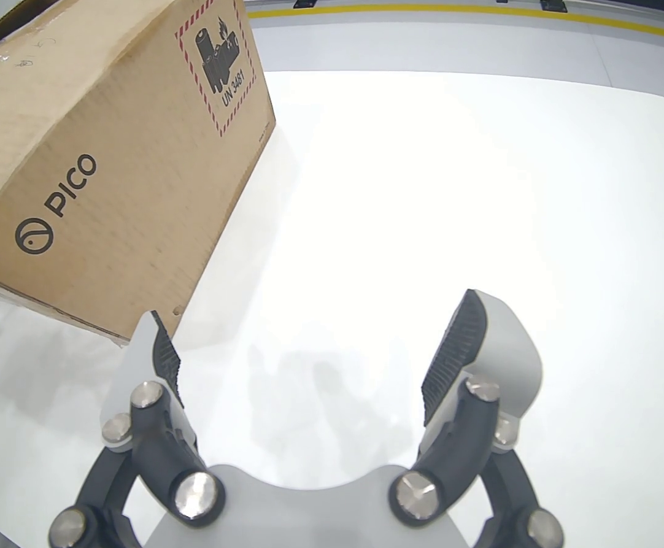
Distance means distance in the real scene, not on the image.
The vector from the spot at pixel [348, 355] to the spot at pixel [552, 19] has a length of 2.337 m.
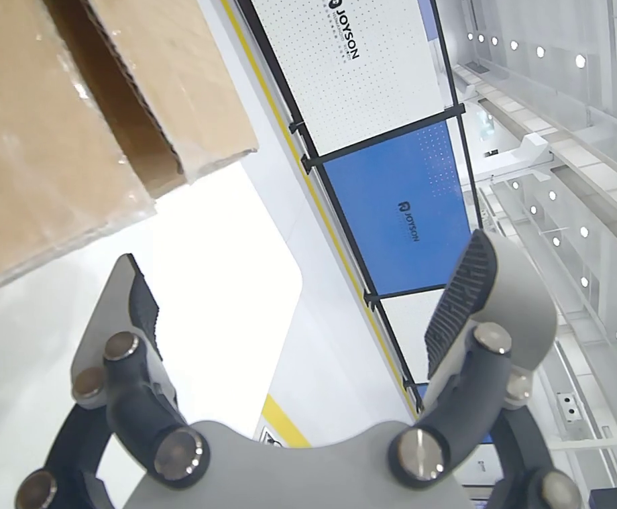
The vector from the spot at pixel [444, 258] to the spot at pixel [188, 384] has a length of 2.754 m.
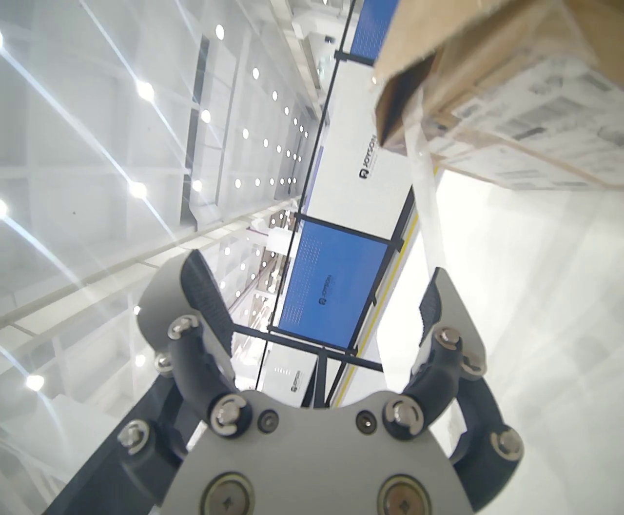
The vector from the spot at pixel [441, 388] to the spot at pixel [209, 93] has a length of 6.192 m.
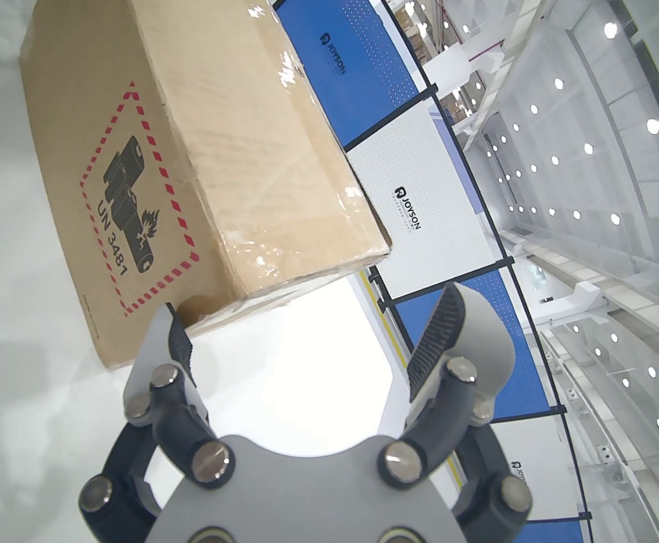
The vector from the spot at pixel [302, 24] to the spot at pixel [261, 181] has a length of 3.104 m.
